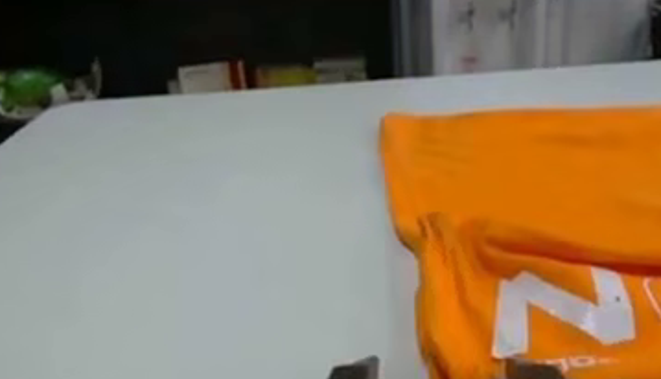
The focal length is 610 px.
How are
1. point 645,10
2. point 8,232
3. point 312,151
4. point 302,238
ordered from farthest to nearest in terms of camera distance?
point 645,10
point 312,151
point 8,232
point 302,238

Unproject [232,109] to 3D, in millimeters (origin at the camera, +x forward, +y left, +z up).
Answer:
(576, 86, 72)

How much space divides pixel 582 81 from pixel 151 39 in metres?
1.491

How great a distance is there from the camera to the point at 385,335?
10.07 inches

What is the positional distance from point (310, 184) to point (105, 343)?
0.170 metres

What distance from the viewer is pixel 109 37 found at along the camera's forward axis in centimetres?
181.9

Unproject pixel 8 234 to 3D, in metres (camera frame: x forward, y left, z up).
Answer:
(0.385, 0.187, -0.028)

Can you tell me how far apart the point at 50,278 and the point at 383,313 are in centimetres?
17.9

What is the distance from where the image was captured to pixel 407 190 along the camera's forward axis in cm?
37.6

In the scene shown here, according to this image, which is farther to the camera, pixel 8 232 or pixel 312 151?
pixel 312 151

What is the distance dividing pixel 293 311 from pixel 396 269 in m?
0.057

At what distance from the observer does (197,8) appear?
1790 mm

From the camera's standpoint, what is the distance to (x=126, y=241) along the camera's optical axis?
361 mm

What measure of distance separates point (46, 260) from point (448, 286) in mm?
222

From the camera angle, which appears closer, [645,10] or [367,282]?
[367,282]

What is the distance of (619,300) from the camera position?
0.252 metres

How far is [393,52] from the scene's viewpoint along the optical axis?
1.807 metres

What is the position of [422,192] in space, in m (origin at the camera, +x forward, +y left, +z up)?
(0.372, -0.058, -0.002)

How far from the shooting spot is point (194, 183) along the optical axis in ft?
1.403

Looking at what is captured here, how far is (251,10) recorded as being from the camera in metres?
1.793

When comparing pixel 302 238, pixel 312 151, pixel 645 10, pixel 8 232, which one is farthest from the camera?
pixel 645 10

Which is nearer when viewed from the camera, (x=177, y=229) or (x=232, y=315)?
(x=232, y=315)

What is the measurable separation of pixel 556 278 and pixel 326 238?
128 mm
